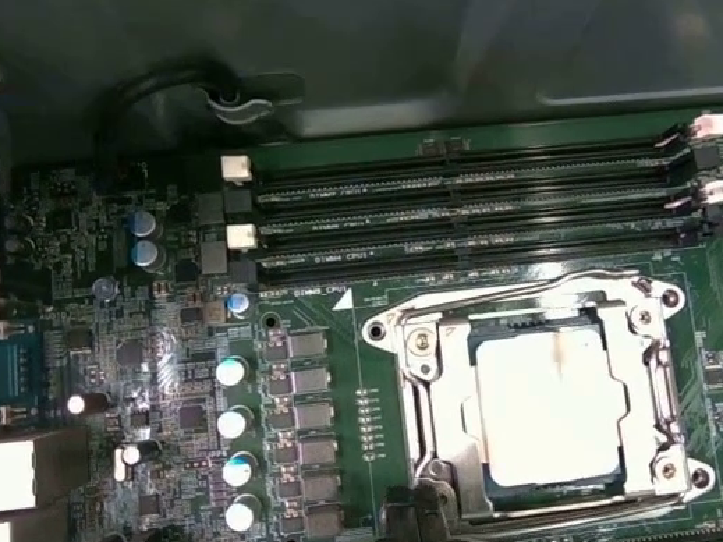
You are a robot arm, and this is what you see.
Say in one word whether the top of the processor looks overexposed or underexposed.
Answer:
Overexposed
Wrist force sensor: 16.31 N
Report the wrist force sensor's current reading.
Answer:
The reading is 16.31 N.
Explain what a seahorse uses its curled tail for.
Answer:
A seahorse uses its tail to grip things like seagrass and coral so that currents don't sweep it away.
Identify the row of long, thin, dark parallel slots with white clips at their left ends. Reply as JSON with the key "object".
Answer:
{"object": "memory (DIMM) slots"}
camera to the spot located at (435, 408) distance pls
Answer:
16 centimeters.
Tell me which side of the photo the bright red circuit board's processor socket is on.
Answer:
The board is green; socket's on the right.
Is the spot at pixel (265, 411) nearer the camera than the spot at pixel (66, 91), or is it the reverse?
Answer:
The spot at pixel (66, 91).
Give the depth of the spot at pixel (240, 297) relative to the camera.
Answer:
16 centimeters.
